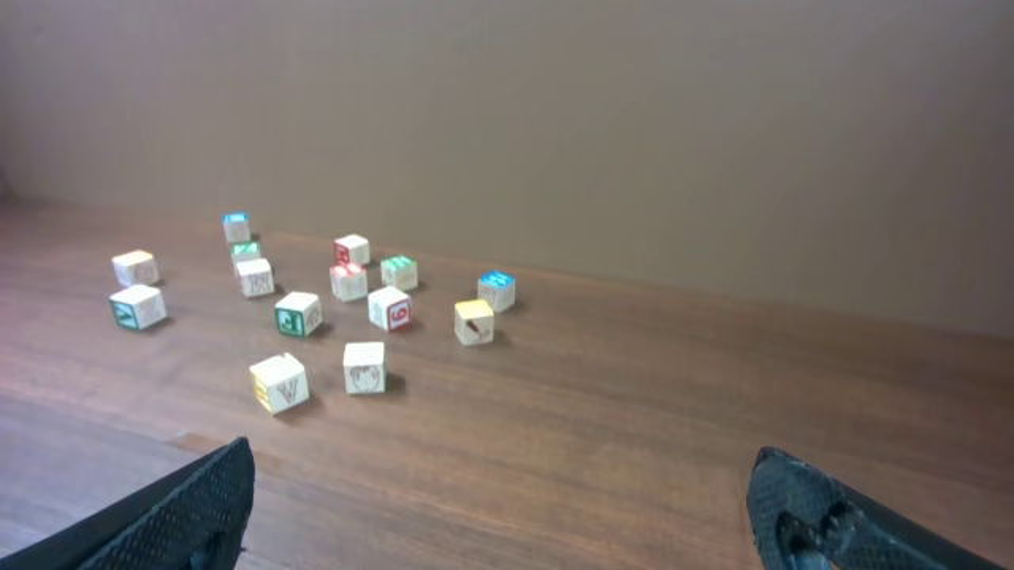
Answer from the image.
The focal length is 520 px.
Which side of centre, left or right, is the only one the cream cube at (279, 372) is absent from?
right
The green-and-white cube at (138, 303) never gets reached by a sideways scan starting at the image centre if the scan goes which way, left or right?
right
